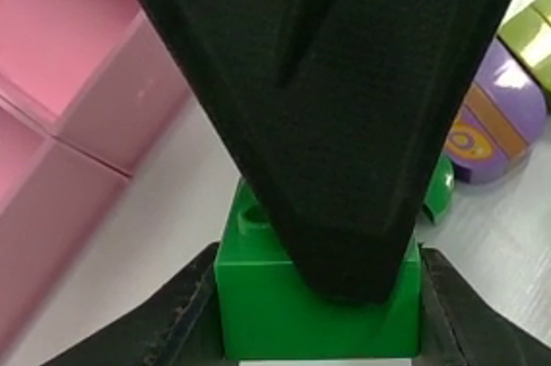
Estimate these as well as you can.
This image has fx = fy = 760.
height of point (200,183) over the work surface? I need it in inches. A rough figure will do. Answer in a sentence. Its height is 0 inches.
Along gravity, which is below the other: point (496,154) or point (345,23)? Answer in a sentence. It's point (496,154).
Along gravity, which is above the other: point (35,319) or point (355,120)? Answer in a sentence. Point (355,120) is higher.
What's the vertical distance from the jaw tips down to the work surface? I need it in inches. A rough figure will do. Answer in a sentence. I'd estimate 7 inches.
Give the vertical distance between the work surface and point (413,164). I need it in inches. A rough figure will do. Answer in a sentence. Its height is 9 inches.
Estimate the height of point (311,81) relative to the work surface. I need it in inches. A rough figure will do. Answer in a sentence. Its height is 10 inches.
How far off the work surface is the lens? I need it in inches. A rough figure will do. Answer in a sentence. The camera is at 13 inches.
